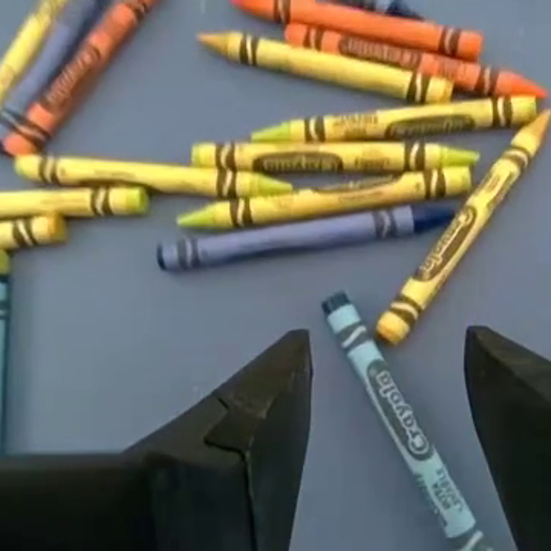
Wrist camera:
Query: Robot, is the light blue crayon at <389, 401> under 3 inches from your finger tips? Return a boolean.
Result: true
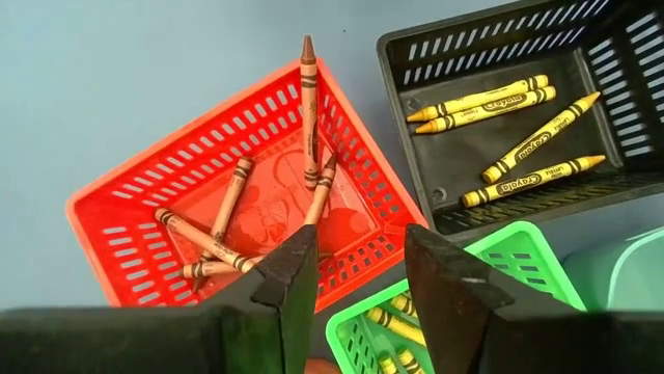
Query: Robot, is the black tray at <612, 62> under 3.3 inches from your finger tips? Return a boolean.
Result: false
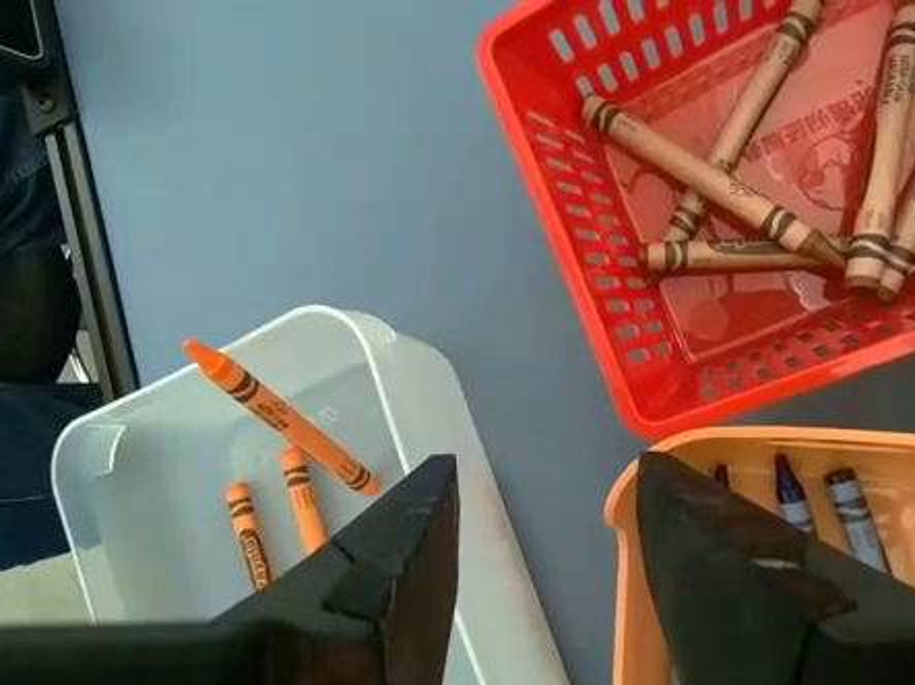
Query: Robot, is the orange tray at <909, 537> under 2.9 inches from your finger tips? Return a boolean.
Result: false
